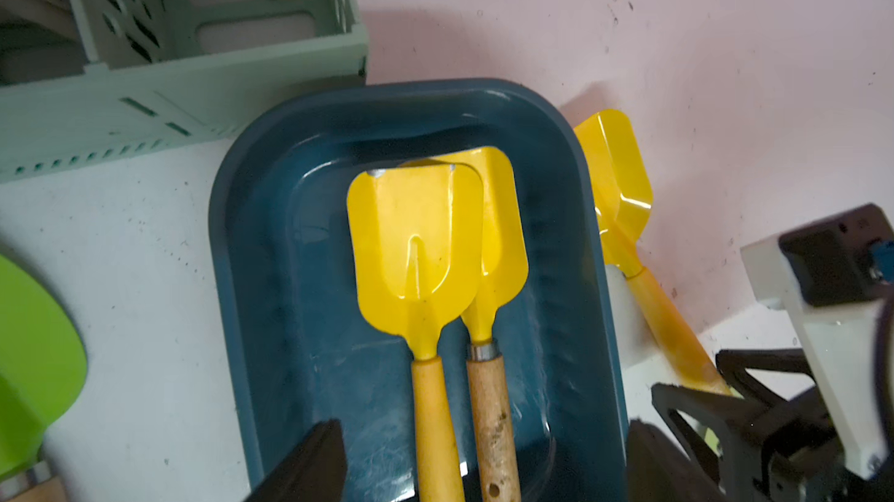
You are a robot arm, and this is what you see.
Looking down the gripper's axis, how far ahead of the tips is the wooden handle near x=485, y=372? Roughly is fine. -> Around 4 inches.
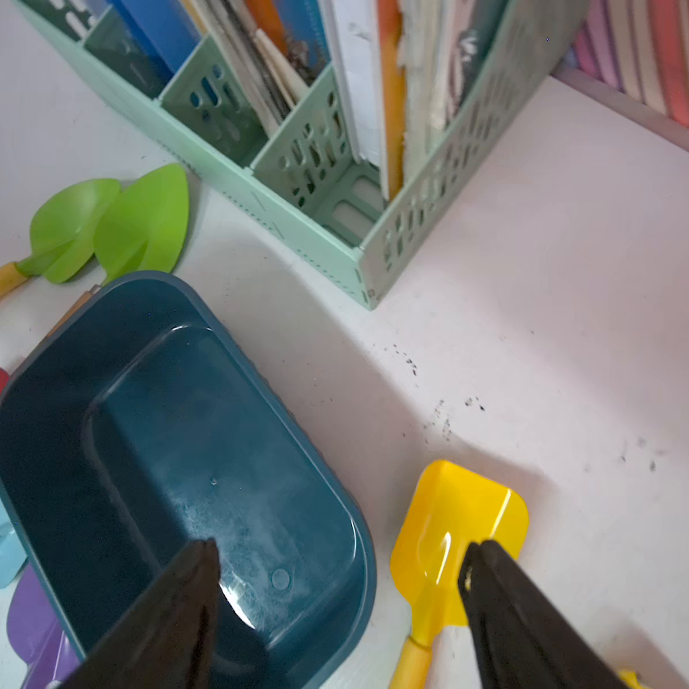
Looking down the gripper's axis, how far ahead of the tips is the yellow shovel blade near x=462, y=510? Roughly is fine. -> Around 4 inches.
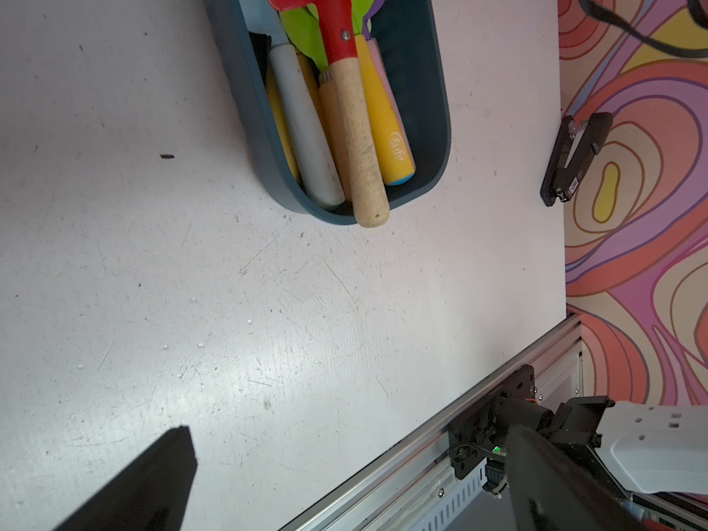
Looking down the gripper's axis, how far ahead of the tips is the storage box near x=403, y=24? Roughly is fine. -> Around 11 inches.
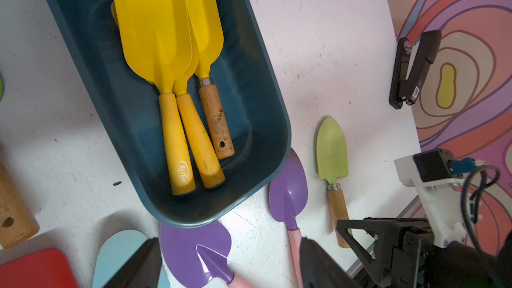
Looking down the gripper's axis, how far ahead of the tips is the yellow shovel near x=151, y=8? Roughly is fine. -> Around 6 inches.
